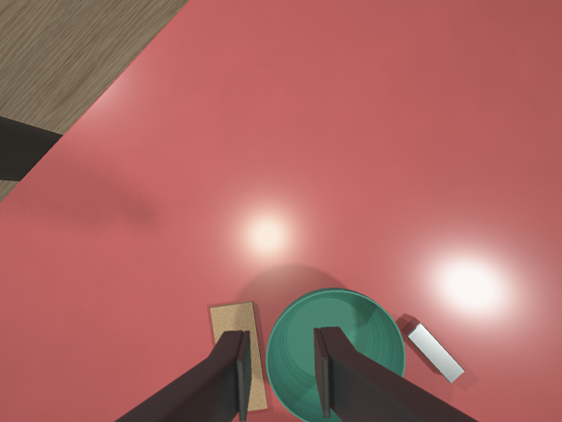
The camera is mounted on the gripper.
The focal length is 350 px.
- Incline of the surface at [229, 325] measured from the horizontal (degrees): 0
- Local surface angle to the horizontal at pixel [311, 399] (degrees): 66
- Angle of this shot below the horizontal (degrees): 88
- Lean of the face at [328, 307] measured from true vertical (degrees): 90
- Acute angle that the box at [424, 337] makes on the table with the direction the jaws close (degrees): 49
